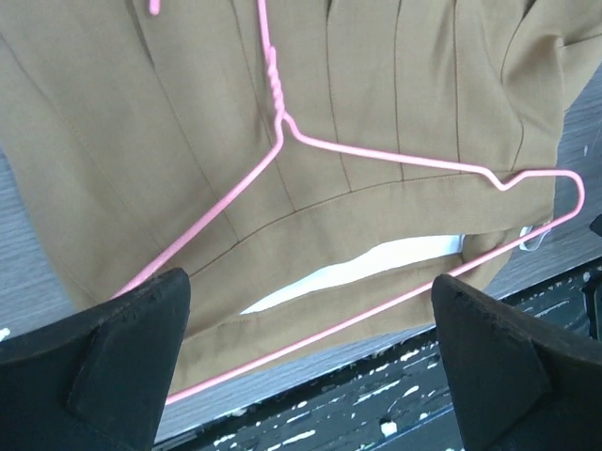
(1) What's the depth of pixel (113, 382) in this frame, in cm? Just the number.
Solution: 9.1
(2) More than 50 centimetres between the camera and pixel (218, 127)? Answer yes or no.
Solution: No
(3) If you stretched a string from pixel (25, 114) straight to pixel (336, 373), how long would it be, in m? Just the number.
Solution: 0.241
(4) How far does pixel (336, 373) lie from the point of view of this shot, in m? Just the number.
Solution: 0.291
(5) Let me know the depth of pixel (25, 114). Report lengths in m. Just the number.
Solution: 0.189
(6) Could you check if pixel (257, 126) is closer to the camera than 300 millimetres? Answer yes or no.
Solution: Yes
